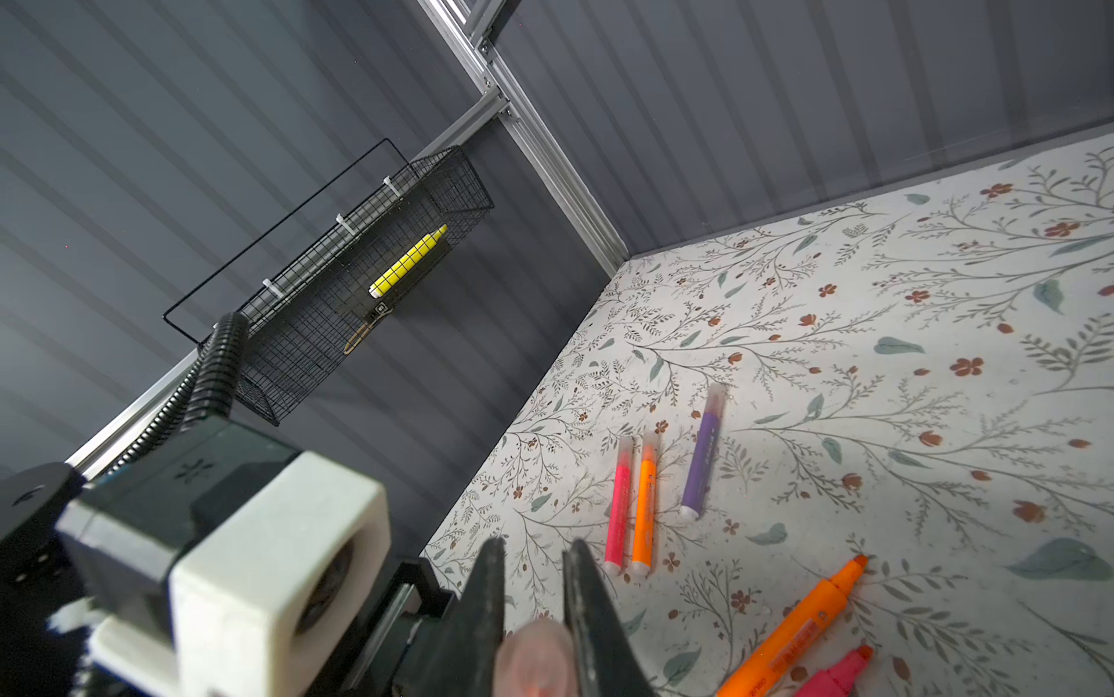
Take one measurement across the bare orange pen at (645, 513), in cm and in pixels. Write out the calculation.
True span ~ 13.2 cm
Endpoints: (640, 575), (653, 430)
Span in the image = sqrt((653 - 640)**2 + (575 - 430)**2) = 146 px
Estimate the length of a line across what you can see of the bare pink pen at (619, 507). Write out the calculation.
True span ~ 13.1 cm
Endpoints: (612, 574), (627, 436)
Span in the image = sqrt((627 - 612)**2 + (574 - 436)**2) = 139 px
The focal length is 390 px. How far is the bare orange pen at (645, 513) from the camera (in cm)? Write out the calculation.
Depth = focal length * true span / span in the image = 390 * 13.2 / 146 = 35.3 cm
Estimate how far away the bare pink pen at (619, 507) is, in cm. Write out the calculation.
Depth = focal length * true span / span in the image = 390 * 13.1 / 139 = 36.8 cm
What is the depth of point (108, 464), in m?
0.432
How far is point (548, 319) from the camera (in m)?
0.755
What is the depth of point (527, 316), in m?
0.731
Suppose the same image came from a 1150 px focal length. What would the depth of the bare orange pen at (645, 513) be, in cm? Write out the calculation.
Depth = focal length * true span / span in the image = 1150 * 13.2 / 146 = 104.0 cm
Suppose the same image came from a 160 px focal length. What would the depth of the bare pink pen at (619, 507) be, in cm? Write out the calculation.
Depth = focal length * true span / span in the image = 160 * 13.1 / 139 = 15.1 cm
